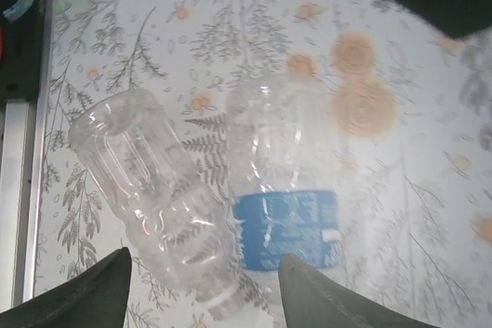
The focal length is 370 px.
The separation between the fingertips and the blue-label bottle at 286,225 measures 0.077 metres.
